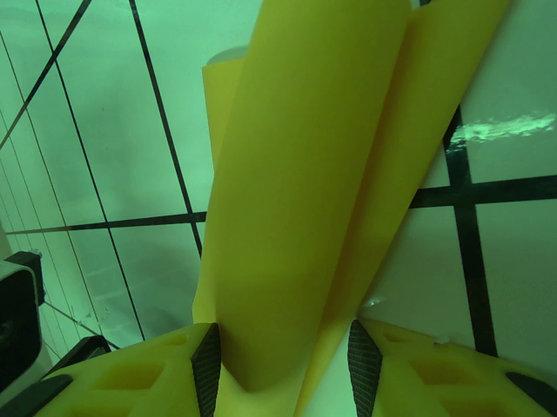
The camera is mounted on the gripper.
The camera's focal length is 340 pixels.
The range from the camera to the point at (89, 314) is 307 mm.
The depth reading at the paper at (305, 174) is 72 mm.
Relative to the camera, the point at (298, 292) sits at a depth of 84 mm.
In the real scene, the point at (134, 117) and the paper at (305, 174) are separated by 105 mm, point to point.
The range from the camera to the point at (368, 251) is 80 mm.
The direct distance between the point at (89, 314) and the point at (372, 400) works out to 302 mm.
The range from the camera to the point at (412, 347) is 73 mm.
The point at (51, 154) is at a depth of 250 mm.
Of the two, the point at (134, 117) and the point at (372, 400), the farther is the point at (134, 117).
